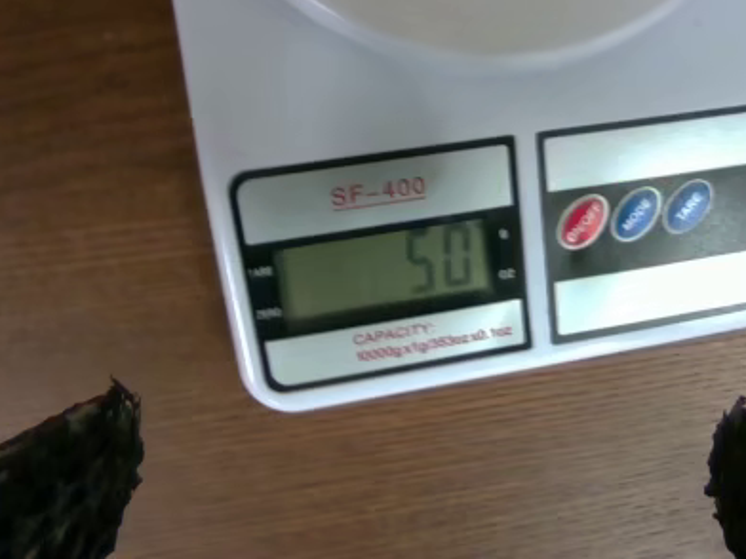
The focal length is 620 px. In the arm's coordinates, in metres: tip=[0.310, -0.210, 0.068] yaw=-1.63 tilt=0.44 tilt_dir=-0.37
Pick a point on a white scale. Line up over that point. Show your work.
White scale: pixel (497, 111)
Spot straight below the gripper: (398, 341)
Offset right in the picture: about 0.023 m
Offset up in the picture: about 0.057 m
Picture right, in the arm's axes = (cos(yaw), sin(yaw)) = (cos(-1.63), sin(-1.63)) = (-0.059, -0.998)
Picture up, in the arm's axes = (-sin(yaw), cos(yaw)) = (0.998, -0.059)
Move = offset right * picture right + offset up * picture up = 0.023 * (-0.059, -0.998) + 0.057 * (0.998, -0.059) = (0.056, -0.026) m
Goal = tip + move = (0.310, -0.210) + (0.056, -0.026) = (0.366, -0.236) m
Length of the move = sqrt(0.056^2 + (-0.026)^2) = 0.062 m
Already lined up (within 0.02 m)? 0.062 >= 0.02, so no
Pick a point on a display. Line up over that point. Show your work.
Display: pixel (408, 265)
Spot straight below the gripper: (398, 341)
Offset right in the picture: about 0.002 m
Offset up in the picture: about 0.019 m
Picture right, in the arm's axes = (cos(yaw), sin(yaw)) = (cos(-1.63), sin(-1.63)) = (-0.059, -0.998)
Picture up, in the arm's axes = (-sin(yaw), cos(yaw)) = (0.998, -0.059)
Move = offset right * picture right + offset up * picture up = 0.002 * (-0.059, -0.998) + 0.019 * (0.998, -0.059) = (0.019, -0.003) m
Goal = tip + move = (0.310, -0.210) + (0.019, -0.003) = (0.329, -0.213) m
Length of the move = sqrt(0.019^2 + (-0.003)^2) = 0.019 m
Already lined up (within 0.02 m)? 0.019 < 0.02, so yes
